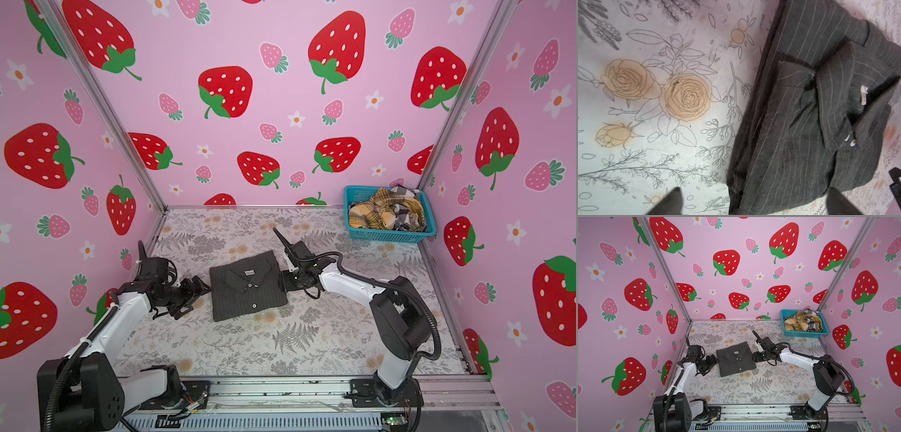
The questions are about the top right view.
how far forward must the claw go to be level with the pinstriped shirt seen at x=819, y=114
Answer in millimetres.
91mm.

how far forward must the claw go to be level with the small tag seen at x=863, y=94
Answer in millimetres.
120mm.

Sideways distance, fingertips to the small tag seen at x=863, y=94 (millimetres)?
Right: 136mm.

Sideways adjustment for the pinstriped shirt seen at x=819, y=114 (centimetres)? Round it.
Right: 7cm.

